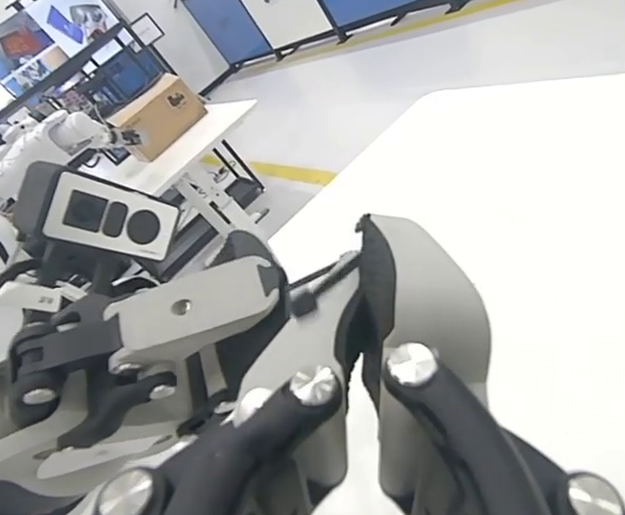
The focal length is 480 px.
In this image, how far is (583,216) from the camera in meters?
0.362

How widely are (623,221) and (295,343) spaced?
33.9cm

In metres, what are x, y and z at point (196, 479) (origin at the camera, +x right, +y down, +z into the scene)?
(-0.016, 0.034, 0.077)

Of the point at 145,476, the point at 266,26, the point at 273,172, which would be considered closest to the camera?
the point at 145,476

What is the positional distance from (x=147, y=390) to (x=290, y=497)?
0.112 metres

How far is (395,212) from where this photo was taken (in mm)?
550

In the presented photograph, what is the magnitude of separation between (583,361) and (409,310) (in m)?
0.246

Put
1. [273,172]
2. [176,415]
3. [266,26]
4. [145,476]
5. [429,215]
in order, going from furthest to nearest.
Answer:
[266,26], [273,172], [429,215], [176,415], [145,476]

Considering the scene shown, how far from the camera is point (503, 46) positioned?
2221 millimetres

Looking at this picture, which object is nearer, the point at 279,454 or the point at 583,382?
the point at 279,454

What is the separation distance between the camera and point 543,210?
0.397m

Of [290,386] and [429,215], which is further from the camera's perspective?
[429,215]

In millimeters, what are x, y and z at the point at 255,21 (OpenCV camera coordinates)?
(-507, -2307, 4768)

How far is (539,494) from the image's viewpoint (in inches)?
2.56

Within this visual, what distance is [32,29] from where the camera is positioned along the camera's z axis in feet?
14.187

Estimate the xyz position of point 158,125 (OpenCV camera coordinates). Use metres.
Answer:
(-0.573, -0.517, 1.975)

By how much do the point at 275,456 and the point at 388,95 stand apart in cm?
279.4

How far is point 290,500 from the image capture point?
0.086m

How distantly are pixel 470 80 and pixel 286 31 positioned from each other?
2846mm

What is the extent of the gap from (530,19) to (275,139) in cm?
176.1

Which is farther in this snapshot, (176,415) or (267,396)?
(176,415)

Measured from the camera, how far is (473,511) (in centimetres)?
6.9

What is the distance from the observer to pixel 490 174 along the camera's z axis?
1.597 ft
